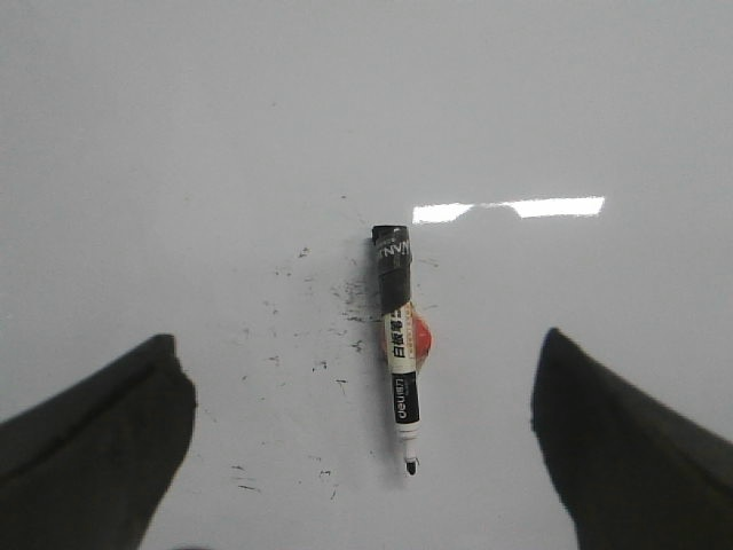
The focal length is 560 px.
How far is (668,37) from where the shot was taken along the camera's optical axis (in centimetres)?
33.1

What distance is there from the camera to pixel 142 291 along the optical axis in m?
0.338

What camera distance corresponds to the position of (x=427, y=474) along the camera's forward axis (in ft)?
1.105

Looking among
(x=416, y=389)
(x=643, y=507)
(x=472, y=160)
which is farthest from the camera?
(x=472, y=160)

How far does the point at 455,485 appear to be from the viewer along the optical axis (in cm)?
33.7

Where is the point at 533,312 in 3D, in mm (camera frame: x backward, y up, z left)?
(-336, -37, -99)

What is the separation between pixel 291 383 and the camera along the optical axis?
33.7 cm

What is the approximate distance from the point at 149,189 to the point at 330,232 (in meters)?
0.111

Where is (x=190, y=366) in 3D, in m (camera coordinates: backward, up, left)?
(-0.337, -0.070, 0.106)

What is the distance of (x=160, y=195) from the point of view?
33.7 cm

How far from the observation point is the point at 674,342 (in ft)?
1.098

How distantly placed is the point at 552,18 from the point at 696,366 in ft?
0.726

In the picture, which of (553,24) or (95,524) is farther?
(553,24)

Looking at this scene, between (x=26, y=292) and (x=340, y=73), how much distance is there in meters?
0.229

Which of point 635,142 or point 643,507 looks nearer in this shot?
point 643,507

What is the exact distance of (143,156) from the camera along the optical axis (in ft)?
1.105

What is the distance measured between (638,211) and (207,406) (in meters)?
0.281

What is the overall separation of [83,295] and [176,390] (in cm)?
27.6

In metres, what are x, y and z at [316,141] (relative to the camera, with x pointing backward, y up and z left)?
(-0.335, 0.064, 0.030)

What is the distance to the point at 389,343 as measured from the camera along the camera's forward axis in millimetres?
312

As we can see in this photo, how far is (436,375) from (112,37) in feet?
0.912

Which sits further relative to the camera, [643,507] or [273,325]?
[273,325]

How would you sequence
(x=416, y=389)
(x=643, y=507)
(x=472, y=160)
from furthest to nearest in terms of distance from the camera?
(x=472, y=160), (x=416, y=389), (x=643, y=507)
